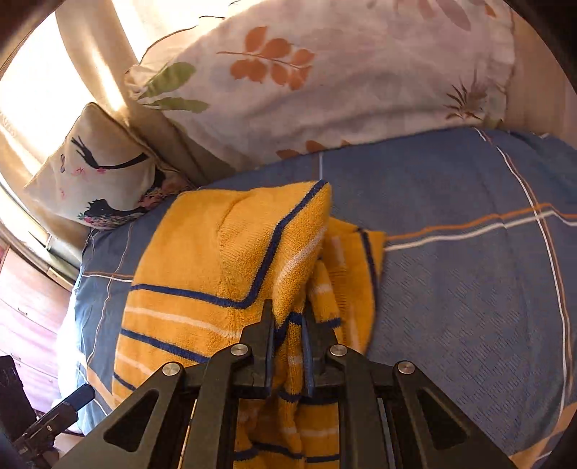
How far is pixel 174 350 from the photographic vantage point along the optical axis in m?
0.108

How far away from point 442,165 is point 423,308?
143 millimetres

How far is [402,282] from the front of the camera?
137 millimetres

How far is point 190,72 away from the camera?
188 mm

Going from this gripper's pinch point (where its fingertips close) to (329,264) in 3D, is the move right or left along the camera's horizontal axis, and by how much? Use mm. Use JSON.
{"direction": "right", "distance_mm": 26}

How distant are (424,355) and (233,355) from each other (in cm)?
11.6

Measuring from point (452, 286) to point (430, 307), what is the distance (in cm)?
2.3

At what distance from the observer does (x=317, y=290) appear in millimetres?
105

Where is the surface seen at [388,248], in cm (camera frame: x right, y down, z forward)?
(7.8, 0.1, 15.4)

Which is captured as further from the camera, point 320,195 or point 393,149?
point 393,149

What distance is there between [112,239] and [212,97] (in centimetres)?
37.9

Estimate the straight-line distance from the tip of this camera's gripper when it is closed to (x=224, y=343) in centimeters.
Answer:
4.3

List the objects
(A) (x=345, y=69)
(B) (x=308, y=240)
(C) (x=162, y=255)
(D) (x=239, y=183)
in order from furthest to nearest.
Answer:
(D) (x=239, y=183) → (A) (x=345, y=69) → (C) (x=162, y=255) → (B) (x=308, y=240)

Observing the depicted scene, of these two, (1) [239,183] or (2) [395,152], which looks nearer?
(2) [395,152]

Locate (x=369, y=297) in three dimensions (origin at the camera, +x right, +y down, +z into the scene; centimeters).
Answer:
(5.3, 3.1, 12.9)

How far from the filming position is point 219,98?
0.225m

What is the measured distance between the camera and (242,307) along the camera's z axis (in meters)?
0.108

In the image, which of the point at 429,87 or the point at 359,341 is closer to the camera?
the point at 359,341

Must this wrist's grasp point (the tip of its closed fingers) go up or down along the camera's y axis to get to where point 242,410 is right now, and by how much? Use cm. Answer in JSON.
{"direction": "down", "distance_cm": 3.7}

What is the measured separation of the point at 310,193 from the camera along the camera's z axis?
0.385 ft

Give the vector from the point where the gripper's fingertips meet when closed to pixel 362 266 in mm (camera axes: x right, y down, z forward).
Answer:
(49, -24, 8)

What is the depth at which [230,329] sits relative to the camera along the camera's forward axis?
4.09 inches

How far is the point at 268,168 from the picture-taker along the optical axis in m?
0.271

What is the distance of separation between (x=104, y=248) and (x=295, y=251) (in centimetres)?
50.7

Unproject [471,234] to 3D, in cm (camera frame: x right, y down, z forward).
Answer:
(14.5, -1.0, 12.6)

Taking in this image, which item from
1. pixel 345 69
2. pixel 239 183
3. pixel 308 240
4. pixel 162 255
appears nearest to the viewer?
pixel 308 240

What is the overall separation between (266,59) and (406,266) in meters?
0.243
